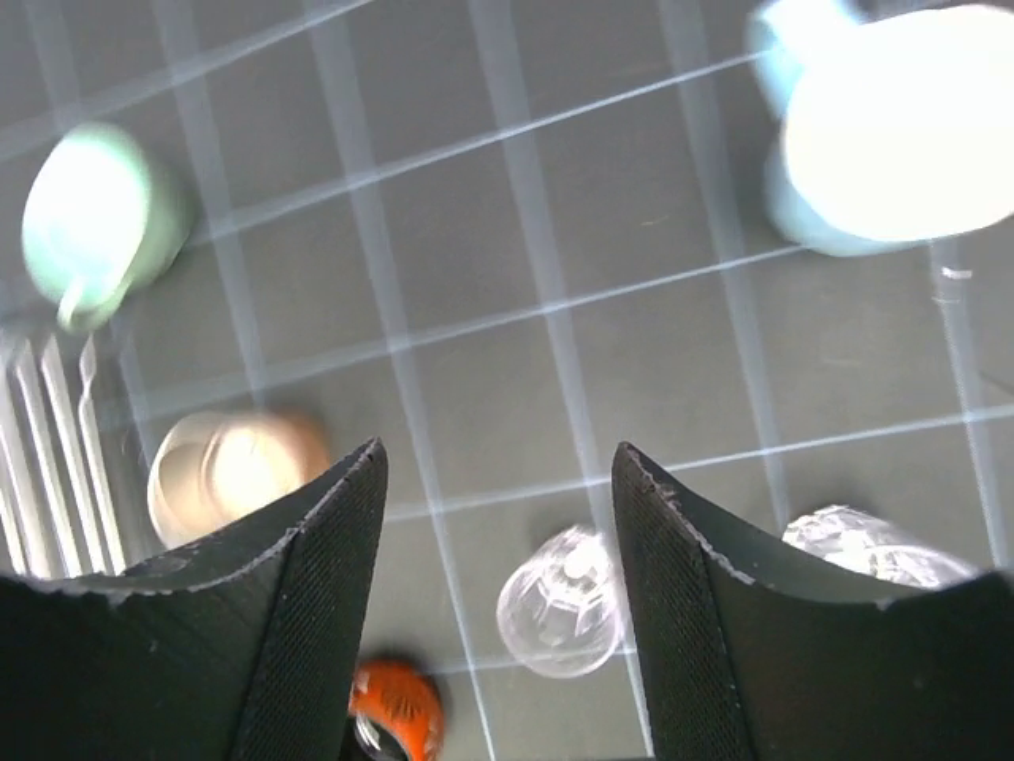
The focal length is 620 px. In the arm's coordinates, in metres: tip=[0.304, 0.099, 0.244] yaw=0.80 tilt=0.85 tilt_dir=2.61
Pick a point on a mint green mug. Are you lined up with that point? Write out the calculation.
Mint green mug: at (106, 221)
Where the gripper would land if lowered vertically: (604, 390)
Gap right in the picture: about -0.333 m
Gap up in the picture: about 0.109 m
Picture right, in the arm's axes = (cos(yaw), sin(yaw)) = (cos(0.80), sin(0.80)) = (0.697, 0.717)
Picture up, in the arm's axes = (-sin(yaw), cos(yaw)) = (-0.717, 0.697)
Move = gap right * picture right + gap up * picture up = -0.333 * (0.697, 0.717) + 0.109 * (-0.717, 0.697) = (-0.310, -0.163) m
New position = tip + move = (0.304, 0.099) + (-0.310, -0.163) = (-0.006, -0.064) m
Length of the move = sqrt((-0.310)^2 + (-0.163)^2) = 0.350 m
Lined up (within 0.02 m)? 0.350 >= 0.02, so no
